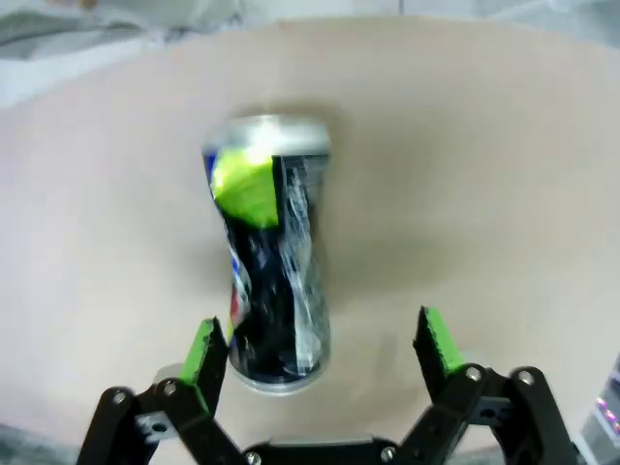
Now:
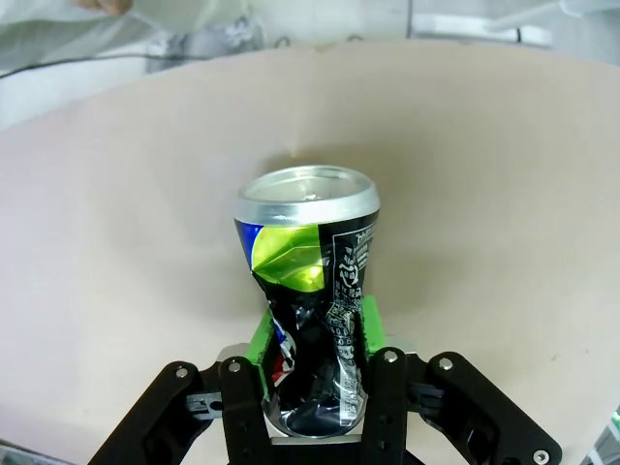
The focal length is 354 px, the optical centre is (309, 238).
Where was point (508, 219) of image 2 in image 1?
[469, 185]
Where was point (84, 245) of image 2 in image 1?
[79, 212]
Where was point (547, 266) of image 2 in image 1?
[513, 234]
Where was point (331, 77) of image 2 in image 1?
[298, 55]
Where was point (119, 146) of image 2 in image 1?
[114, 120]
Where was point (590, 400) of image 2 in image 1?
[572, 381]
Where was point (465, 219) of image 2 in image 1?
[426, 184]
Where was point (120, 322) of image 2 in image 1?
[109, 285]
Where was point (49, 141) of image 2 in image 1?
[52, 117]
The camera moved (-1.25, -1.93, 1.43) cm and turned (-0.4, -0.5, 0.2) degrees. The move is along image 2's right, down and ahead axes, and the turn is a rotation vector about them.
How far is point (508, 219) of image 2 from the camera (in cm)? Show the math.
In image 1: (469, 185)
Lens distortion: too large to triangulate
Depth ≈ 15.1 cm
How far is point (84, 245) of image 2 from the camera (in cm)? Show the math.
In image 1: (79, 212)
Lens distortion: too large to triangulate
Depth ≈ 15.9 cm
